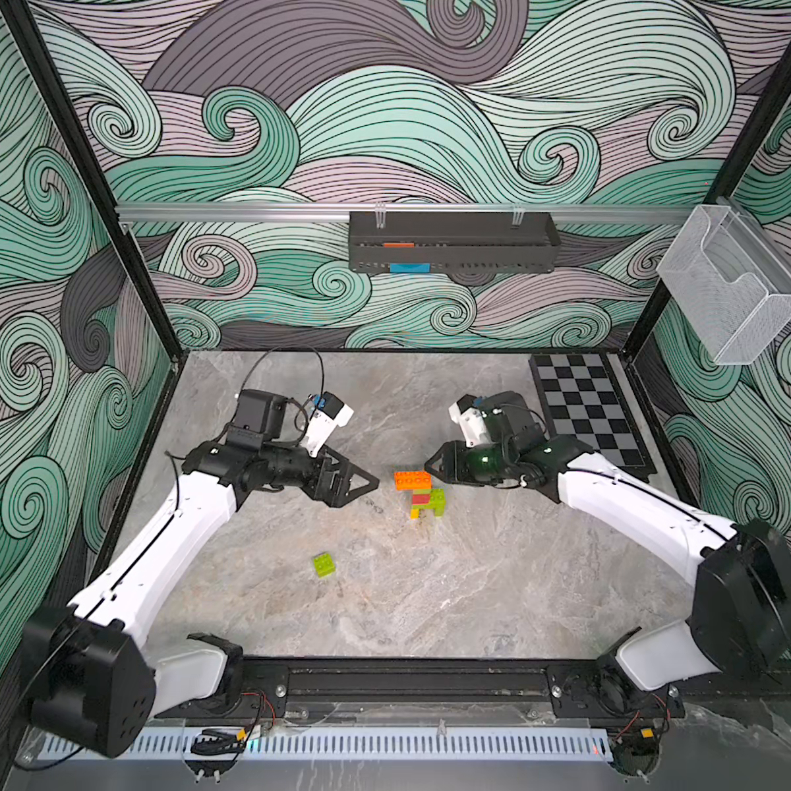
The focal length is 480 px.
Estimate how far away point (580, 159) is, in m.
0.909
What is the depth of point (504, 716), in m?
0.730
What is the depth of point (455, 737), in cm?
71.1
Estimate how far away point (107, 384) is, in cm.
97.9
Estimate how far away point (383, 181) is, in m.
0.939
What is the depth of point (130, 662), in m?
0.402
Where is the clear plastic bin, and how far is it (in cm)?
(727, 284), 80.6 cm
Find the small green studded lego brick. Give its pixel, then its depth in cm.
(323, 565), 87.1 cm
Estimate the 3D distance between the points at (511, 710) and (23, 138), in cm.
116.9
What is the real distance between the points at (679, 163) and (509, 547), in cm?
79.6
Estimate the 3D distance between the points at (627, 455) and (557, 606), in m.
0.349
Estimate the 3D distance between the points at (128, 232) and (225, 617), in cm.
79.0
